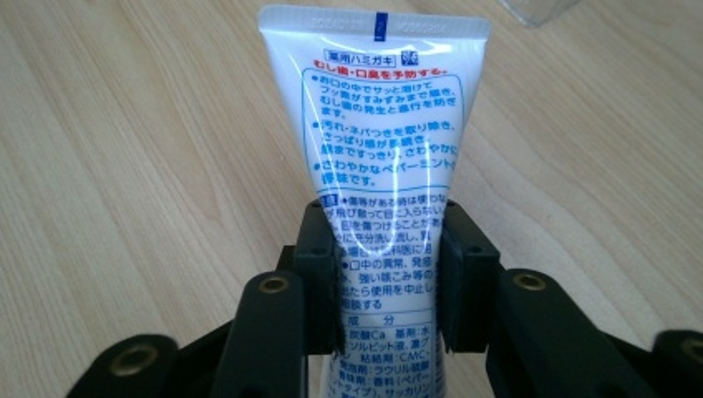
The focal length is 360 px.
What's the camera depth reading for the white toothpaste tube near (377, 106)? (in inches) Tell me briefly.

It's 3.2 in away.

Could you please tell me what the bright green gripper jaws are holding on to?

The jaws are black; they hold a tube.

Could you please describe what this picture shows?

A black two-jawed gripper is holding a white toothpaste tube printed with Japanese text above a light wood-grain surface.

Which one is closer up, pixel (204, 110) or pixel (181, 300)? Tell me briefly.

Pixel (181, 300) is nearer.

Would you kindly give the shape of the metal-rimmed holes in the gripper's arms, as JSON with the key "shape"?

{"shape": "round"}

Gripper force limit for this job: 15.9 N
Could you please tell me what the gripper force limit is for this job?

The gripper force limit for this job is 15.9 N.

